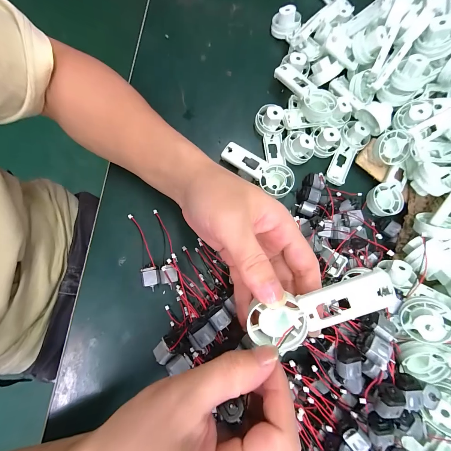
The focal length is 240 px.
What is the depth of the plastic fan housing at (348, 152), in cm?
30.5
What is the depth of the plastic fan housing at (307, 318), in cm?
16.2
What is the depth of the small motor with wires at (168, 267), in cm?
26.4
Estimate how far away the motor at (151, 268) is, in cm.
26.4
